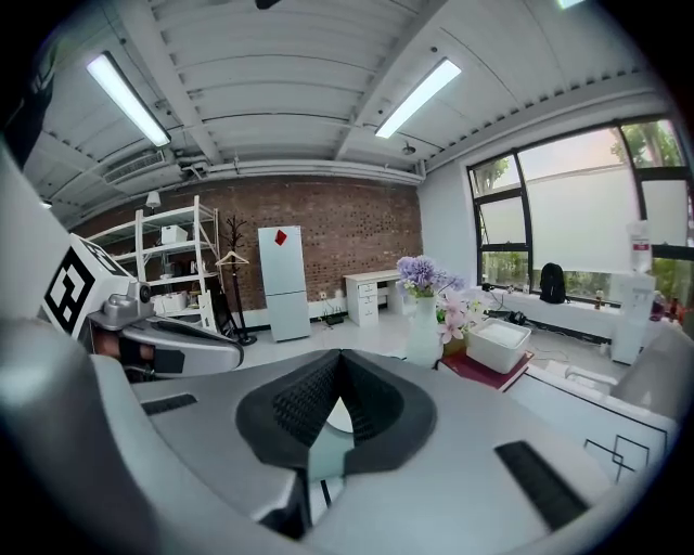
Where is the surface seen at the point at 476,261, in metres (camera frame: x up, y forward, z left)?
(0.204, 2.488, -2.372)

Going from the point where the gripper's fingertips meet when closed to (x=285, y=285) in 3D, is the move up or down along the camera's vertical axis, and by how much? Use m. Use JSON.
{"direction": "down", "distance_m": 0.106}

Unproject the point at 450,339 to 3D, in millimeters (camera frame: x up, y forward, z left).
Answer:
(-178, 376, -282)

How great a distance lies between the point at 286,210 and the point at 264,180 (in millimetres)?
665

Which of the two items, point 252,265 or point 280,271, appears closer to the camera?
point 280,271

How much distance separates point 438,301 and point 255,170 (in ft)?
9.19

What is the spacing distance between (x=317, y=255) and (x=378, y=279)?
3.564 ft

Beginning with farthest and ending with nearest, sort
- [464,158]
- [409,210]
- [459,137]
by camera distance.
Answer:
[409,210]
[464,158]
[459,137]

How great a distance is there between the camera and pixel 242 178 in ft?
7.33

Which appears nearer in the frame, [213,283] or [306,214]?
[213,283]

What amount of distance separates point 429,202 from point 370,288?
231.3 cm

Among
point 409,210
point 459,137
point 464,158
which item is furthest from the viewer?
point 409,210

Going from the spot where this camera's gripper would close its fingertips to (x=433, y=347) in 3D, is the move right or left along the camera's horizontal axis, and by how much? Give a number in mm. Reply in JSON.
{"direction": "right", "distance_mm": 225}

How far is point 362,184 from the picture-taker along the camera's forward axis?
288.3 centimetres

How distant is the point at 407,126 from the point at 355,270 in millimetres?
2467

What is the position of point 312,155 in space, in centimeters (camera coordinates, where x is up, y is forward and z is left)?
(204.7, 247.7, 55.1)

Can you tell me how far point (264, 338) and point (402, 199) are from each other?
3630 mm

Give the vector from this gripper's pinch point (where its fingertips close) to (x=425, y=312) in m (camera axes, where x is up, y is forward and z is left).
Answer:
(-0.044, 0.266, -0.205)

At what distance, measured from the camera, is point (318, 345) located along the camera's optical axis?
1.99m

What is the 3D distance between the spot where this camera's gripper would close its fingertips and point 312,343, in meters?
2.18

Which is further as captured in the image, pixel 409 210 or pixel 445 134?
pixel 409 210

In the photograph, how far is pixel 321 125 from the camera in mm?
1787

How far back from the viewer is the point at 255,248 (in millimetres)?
2406

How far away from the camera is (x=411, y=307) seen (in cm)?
279.5

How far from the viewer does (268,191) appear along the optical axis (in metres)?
2.39

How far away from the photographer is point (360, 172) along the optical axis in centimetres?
258.3

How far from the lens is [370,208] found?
2959 millimetres
